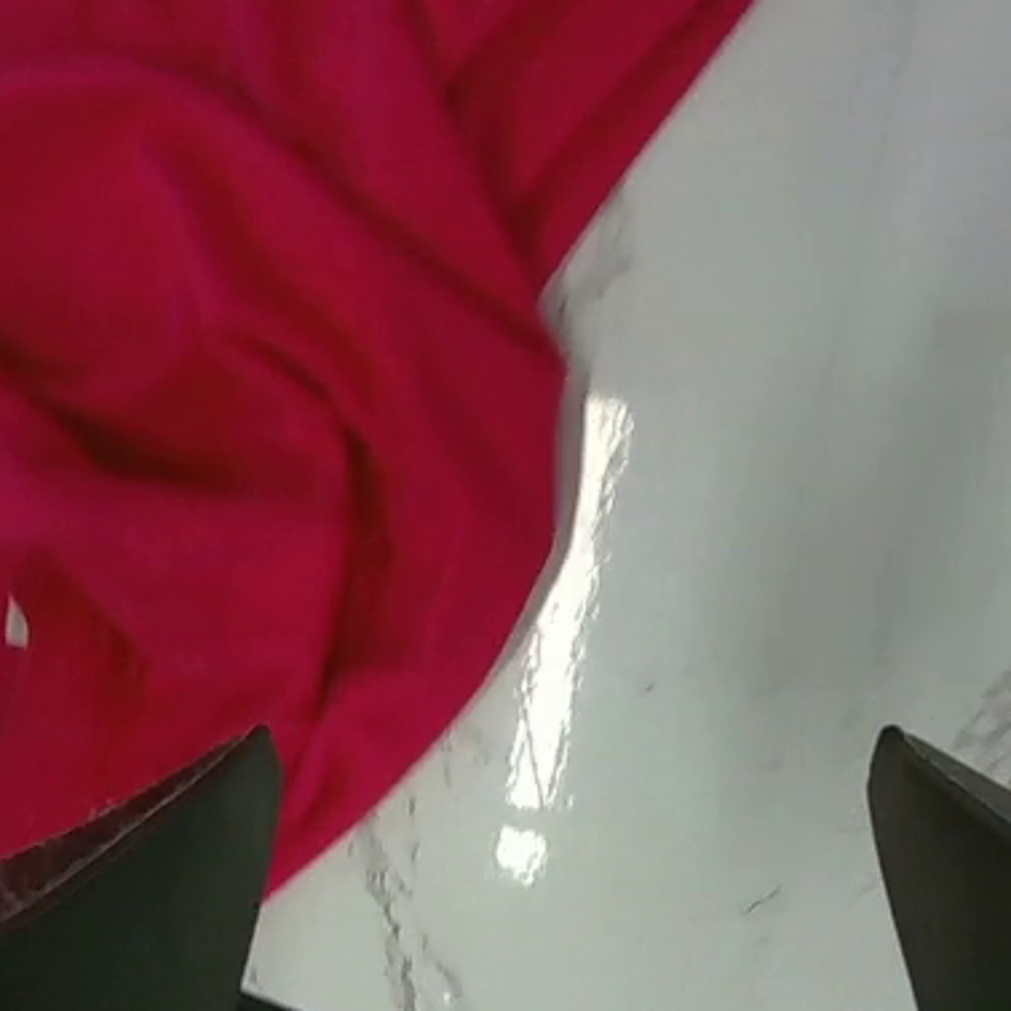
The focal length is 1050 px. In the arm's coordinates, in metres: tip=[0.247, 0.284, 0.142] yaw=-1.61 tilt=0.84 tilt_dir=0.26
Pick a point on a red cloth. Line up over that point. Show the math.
Red cloth: pixel (143, 338)
Going straight down, the gripper lands at: (721, 663)
Error right in the image ≈ -0.153 m
Error up in the image ≈ 0.086 m
Image right, in the arm's axes = (cos(yaw), sin(yaw)) = (cos(-1.61), sin(-1.61)) = (-0.039, -0.999)
Image up, in the arm's axes = (-sin(yaw), cos(yaw)) = (0.999, -0.039)
Move = error right × image right + error up × image up = -0.153 × (-0.039, -0.999) + 0.086 × (0.999, -0.039) = (0.092, 0.149) m
Goal = tip + move = (0.247, 0.284) + (0.092, 0.149) = (0.339, 0.433) m
Length of the move = √(0.092² + 0.149²) = 0.175 m
Lined up before moving (within 0.02 m)? 0.175 ≥ 0.02, so no
